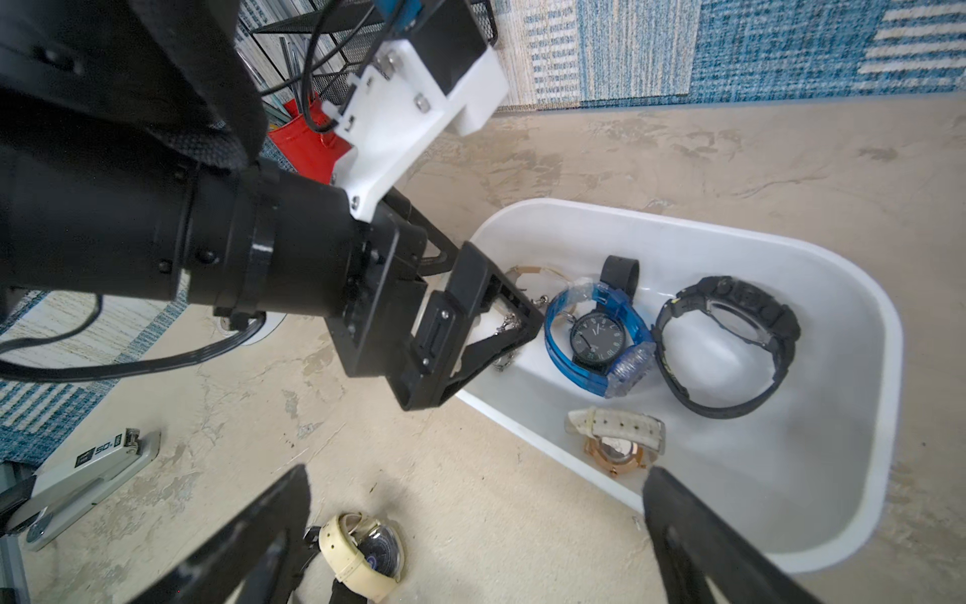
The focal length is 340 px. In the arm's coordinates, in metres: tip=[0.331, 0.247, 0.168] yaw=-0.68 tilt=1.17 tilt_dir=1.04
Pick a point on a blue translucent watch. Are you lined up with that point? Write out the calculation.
Blue translucent watch: pixel (609, 384)
Spot straight below the gripper: (563, 550)
Gap right in the picture: about 0.047 m
Gap up in the picture: about 0.078 m
Picture right, in the arm's axes = (cos(yaw), sin(yaw)) = (cos(-0.68), sin(-0.68)) = (0.778, -0.629)
Picture up, in the arm's axes = (-sin(yaw), cos(yaw)) = (0.629, 0.778)
Move = gap right * picture right + gap up * picture up = 0.047 * (0.778, -0.629) + 0.078 * (0.629, 0.778) = (0.086, 0.031) m
New position = tip + move = (0.331, 0.247) + (0.086, 0.031) = (0.417, 0.278) m
Distance to move = sqrt(0.086^2 + 0.031^2) = 0.091 m
Lined up (within 0.02 m)? 0.091 >= 0.02, so no
